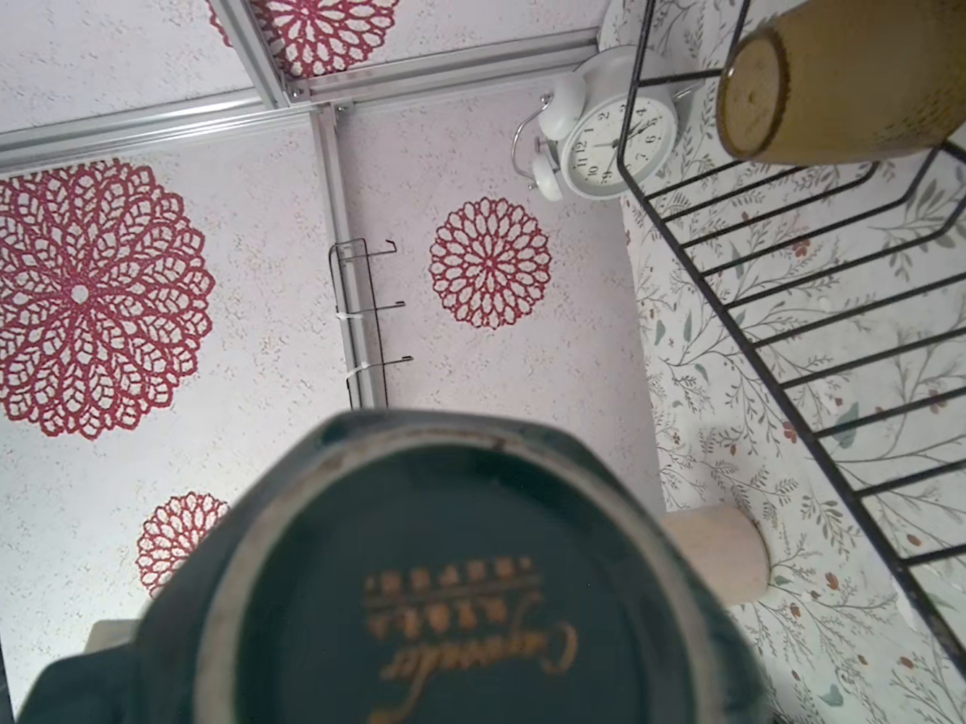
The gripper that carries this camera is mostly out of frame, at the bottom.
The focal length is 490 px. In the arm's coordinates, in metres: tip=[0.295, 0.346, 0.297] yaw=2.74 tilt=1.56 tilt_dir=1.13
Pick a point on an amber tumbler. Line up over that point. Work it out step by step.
Amber tumbler: at (856, 79)
Spot straight below the gripper: right of the picture
Gap right in the picture ≈ -0.094 m
Gap up in the picture ≈ -0.173 m
Picture right, in the arm's axes = (cos(yaw), sin(yaw)) = (cos(2.74), sin(2.74)) = (-0.920, 0.391)
Picture up, in the arm's axes = (-sin(yaw), cos(yaw)) = (-0.391, -0.920)
Move = gap right × picture right + gap up × picture up = -0.094 × (-0.920, 0.391) + (-0.173) × (-0.391, -0.920) = (0.154, 0.122) m
Target = tip + move = (0.295, 0.346) + (0.154, 0.122) = (0.449, 0.468) m
Distance to move = √(0.154² + 0.122²) = 0.196 m
Already lined up (within 0.02 m)? 0.196 ≥ 0.02, so no
